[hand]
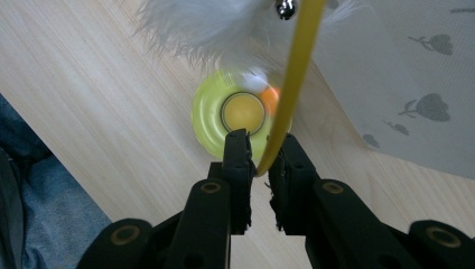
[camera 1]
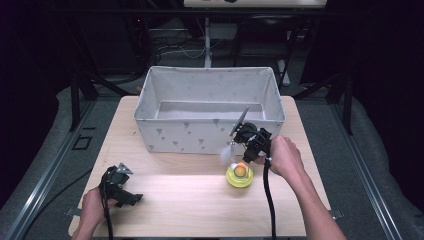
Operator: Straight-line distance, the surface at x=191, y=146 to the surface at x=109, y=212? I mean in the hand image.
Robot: Somewhere around 11.4 centimetres.
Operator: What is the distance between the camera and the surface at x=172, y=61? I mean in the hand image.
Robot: The camera is 24.5 centimetres from the surface at x=172, y=61.
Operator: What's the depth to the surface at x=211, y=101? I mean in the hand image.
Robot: It's roughly 19.5 centimetres from the lens.
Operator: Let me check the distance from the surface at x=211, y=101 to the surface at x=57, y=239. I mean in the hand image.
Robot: Best guess: 25.1 centimetres.
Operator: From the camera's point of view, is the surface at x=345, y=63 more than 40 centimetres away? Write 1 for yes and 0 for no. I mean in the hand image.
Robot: 0
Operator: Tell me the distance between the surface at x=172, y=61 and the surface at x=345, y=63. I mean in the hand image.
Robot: It comes to 16.1 centimetres.
